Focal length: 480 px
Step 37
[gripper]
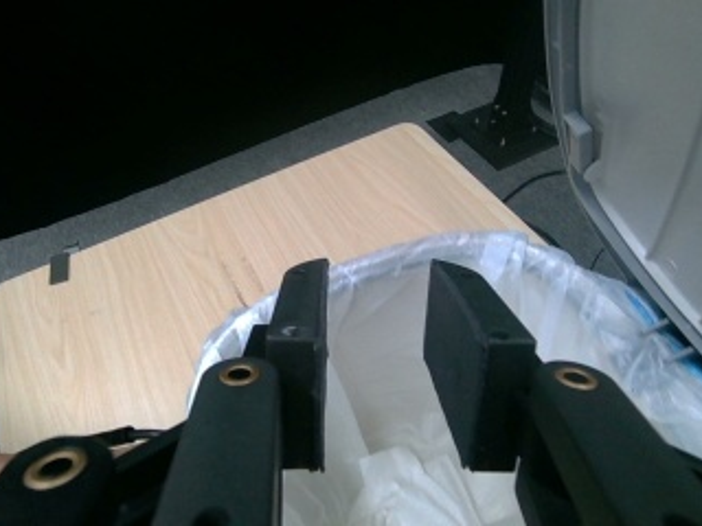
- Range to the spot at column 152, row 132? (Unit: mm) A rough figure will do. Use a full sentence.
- Seen from the camera, the spot at column 152, row 132 lies at a depth of 1232 mm.
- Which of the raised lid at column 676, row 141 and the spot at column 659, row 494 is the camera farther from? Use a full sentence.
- In terms of distance to the camera, between the raised lid at column 676, row 141 and the spot at column 659, row 494 the larger belongs to the raised lid at column 676, row 141.
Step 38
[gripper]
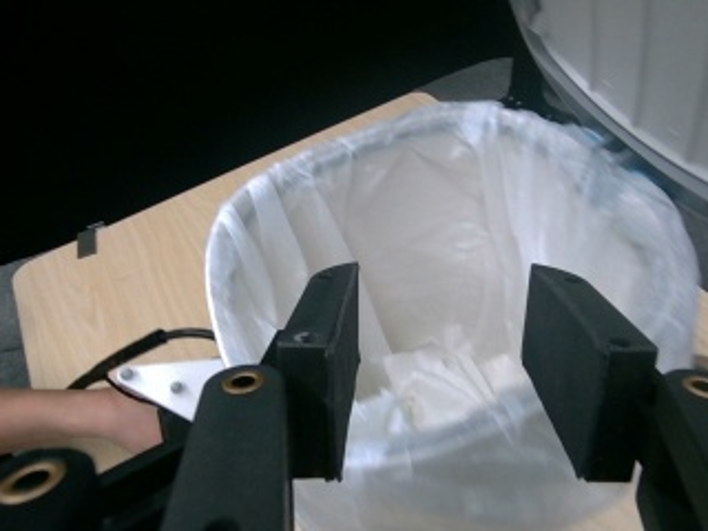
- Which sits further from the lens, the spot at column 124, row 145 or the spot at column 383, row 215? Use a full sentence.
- Measured from the camera, the farther of the spot at column 383, row 215 and the spot at column 124, row 145 is the spot at column 124, row 145.
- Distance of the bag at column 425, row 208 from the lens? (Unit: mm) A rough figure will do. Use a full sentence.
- Measured from the camera, the bag at column 425, row 208 is 337 mm away.
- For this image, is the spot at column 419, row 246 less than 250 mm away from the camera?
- no
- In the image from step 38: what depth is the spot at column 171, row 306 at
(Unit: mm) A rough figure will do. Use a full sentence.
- The spot at column 171, row 306 appears at a camera distance of 536 mm.
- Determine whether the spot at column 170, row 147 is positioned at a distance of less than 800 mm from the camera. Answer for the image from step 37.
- no
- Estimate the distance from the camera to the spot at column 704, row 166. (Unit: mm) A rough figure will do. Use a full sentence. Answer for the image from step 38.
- Looking through the camera, the spot at column 704, row 166 is about 187 mm away.
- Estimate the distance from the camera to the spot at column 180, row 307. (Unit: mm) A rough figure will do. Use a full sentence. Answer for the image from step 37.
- By my estimate, the spot at column 180, row 307 is 520 mm from the camera.
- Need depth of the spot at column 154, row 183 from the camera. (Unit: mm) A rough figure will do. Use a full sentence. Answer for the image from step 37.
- Looking through the camera, the spot at column 154, row 183 is about 1351 mm away.
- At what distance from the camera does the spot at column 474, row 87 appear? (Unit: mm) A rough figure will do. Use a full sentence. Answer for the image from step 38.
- The estimated depth of the spot at column 474, row 87 from the camera is 1880 mm.
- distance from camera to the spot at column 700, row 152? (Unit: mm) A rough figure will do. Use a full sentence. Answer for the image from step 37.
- The camera's distance to the spot at column 700, row 152 comes out to 156 mm.
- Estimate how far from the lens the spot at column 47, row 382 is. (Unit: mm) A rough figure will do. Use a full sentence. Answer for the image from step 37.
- The distance from the camera to the spot at column 47, row 382 is 468 mm.
